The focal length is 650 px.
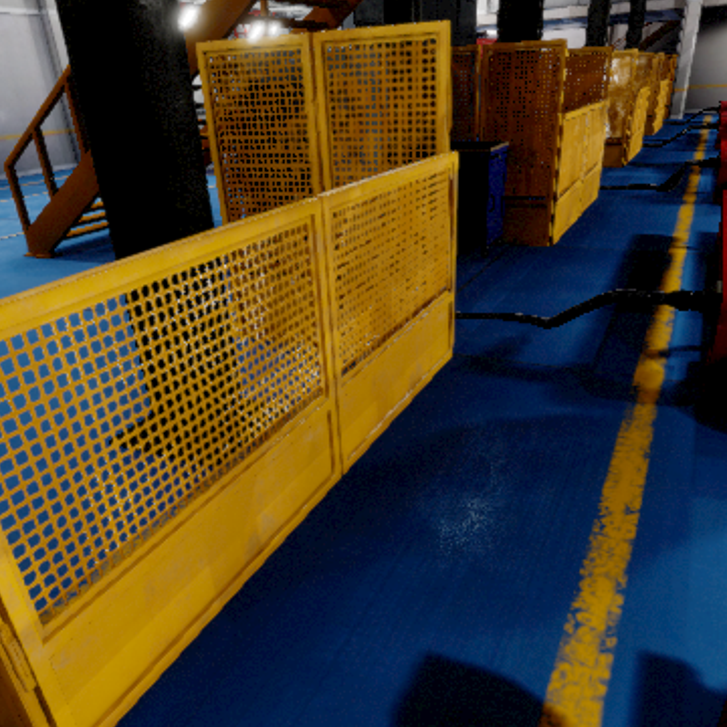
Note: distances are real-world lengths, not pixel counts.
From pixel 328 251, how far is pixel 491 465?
1515mm

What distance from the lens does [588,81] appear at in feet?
37.7

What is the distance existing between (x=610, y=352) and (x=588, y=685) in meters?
3.42

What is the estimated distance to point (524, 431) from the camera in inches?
159

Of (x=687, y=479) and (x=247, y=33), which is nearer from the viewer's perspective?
(x=687, y=479)

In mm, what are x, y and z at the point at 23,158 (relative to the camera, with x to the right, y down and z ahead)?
(-9902, -5747, 20003)

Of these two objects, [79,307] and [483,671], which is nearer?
[79,307]

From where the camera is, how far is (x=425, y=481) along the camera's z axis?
11.7 ft

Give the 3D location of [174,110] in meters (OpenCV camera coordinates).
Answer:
(-0.97, -1.26, 3.56)

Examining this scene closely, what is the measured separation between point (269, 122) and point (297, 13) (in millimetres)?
24093

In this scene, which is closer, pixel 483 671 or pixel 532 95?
pixel 483 671

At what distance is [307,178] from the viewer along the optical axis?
18.5ft

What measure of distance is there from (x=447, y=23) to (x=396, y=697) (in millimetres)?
3995

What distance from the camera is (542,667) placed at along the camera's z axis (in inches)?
90.5

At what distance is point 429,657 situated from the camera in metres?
2.37

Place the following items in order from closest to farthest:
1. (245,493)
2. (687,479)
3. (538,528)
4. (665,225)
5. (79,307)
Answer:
(79,307)
(245,493)
(538,528)
(687,479)
(665,225)

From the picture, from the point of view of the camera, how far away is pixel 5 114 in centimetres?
1943

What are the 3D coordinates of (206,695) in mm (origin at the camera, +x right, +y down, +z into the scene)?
(-581, 1244, 2246)

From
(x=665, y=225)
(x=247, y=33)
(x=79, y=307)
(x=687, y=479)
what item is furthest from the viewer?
(x=247, y=33)

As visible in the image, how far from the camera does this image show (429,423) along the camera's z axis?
421 centimetres

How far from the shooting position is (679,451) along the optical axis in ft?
12.2

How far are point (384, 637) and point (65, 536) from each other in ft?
5.90

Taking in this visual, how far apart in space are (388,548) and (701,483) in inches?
69.2
